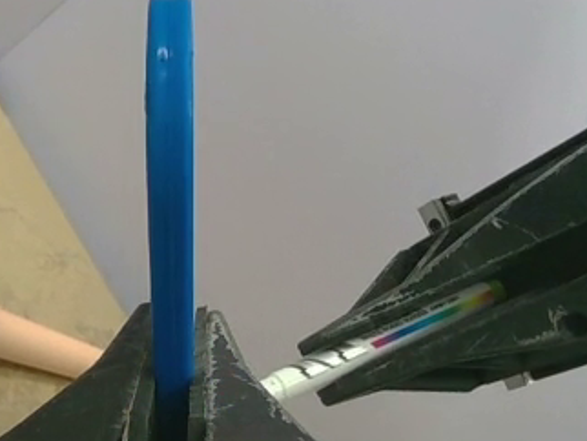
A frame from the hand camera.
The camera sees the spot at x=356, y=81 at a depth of 80.8 centimeters.
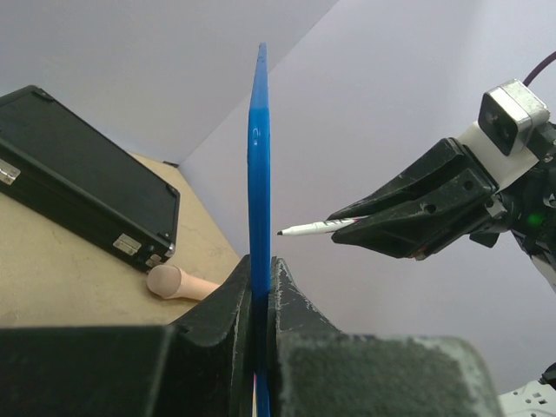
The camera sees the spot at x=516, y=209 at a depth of 33.6 centimeters.
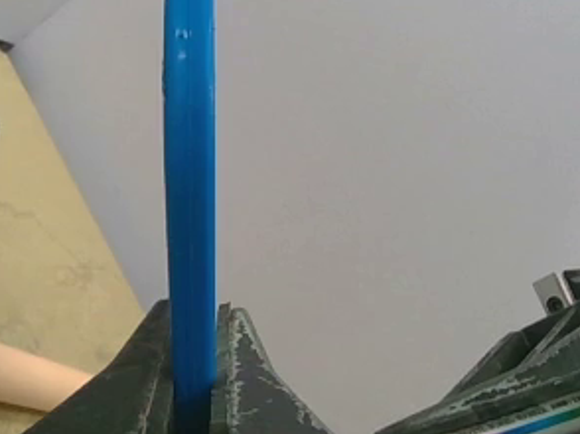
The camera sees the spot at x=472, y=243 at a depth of 71.2 centimeters.
